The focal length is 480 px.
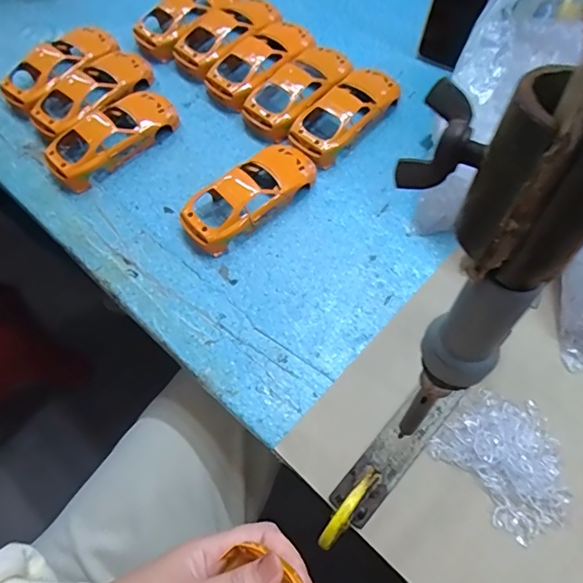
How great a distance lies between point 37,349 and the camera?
3.155 feet

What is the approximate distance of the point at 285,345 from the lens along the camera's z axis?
1.234 feet

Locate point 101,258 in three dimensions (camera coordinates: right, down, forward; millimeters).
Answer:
(-164, -28, 411)

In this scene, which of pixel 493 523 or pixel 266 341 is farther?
pixel 266 341

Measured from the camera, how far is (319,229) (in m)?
0.425

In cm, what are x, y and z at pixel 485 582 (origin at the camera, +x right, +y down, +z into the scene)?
(12.4, 18.5, 30.3)

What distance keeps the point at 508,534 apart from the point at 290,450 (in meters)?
0.153

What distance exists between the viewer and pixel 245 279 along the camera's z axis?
404 mm

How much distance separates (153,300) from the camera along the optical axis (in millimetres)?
394

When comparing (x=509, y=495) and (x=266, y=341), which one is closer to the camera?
(x=509, y=495)

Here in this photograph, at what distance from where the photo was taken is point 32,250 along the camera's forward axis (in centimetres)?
110.6

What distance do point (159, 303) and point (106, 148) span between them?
16.0 cm

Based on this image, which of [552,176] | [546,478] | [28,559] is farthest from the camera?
[546,478]

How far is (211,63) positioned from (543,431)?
0.457 meters

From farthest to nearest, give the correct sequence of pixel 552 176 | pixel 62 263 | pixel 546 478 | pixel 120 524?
pixel 62 263 > pixel 120 524 > pixel 546 478 > pixel 552 176

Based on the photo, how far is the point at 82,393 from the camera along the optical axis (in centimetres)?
109.2

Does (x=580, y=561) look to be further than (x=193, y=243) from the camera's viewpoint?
No

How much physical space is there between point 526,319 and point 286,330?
19.0 centimetres

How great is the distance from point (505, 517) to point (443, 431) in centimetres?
6.5

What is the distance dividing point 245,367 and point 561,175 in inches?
11.97

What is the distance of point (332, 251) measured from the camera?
415 millimetres

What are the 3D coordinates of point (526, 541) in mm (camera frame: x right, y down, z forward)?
(154, 164, 312)

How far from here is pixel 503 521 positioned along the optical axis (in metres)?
0.316
